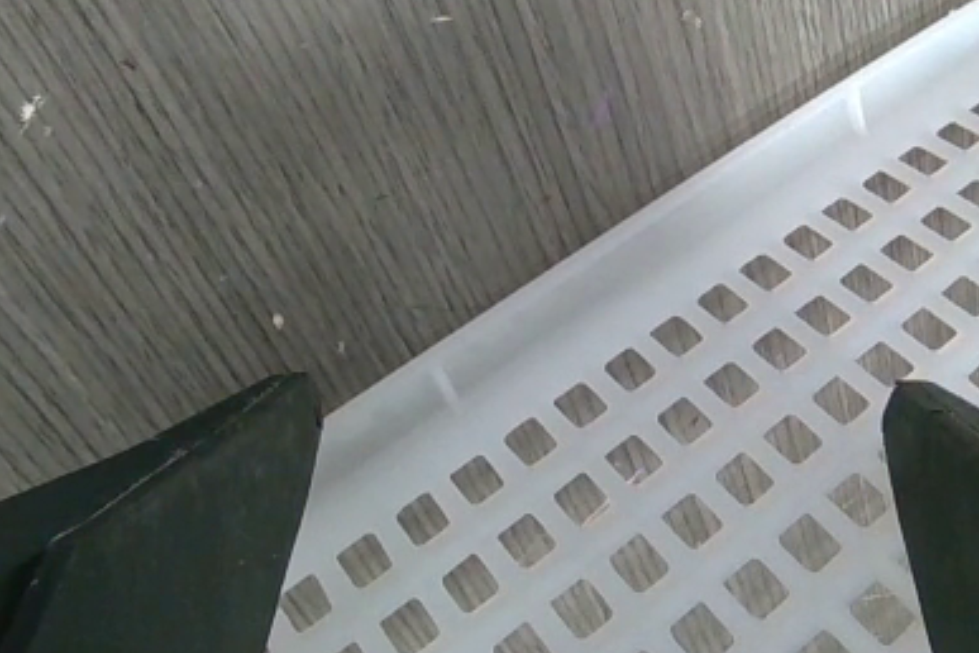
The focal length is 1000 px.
Quick one: fingertip distance to the white slotted basket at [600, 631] (cm)? Roughly is fine. Digits only.
Answer:
3
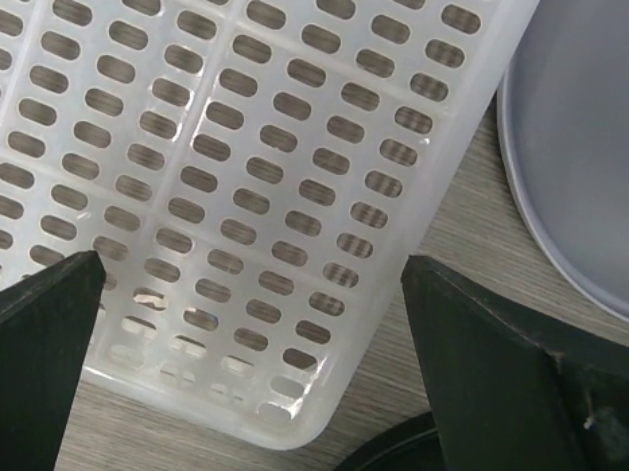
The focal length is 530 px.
Quick one: fingertip distance to the white slotted basket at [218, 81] (cm)? Roughly is fine. Digits only.
Answer:
5
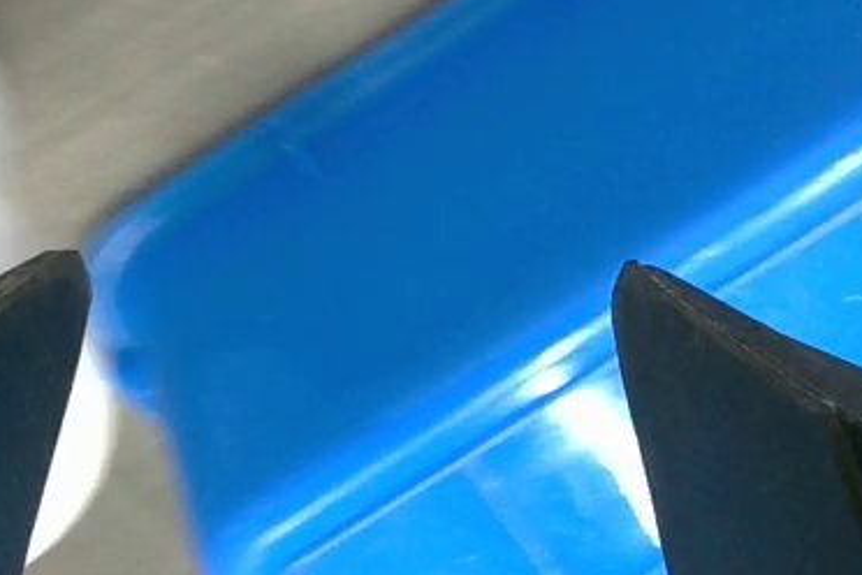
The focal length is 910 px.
Quick one: fingertip distance to the blue tub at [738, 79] (cm)? Roughly is fine. Digits only.
Answer:
13
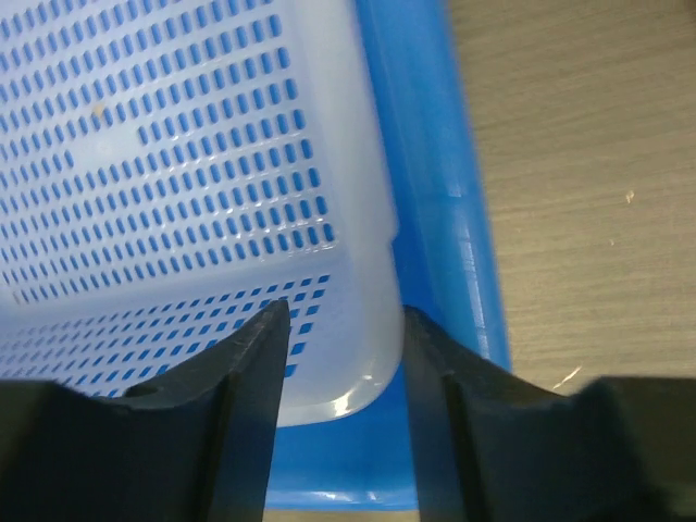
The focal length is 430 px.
Quick one: fingertip distance to the white slotted basket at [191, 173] (cm)? Roughly is fine. Digits only.
Answer:
15
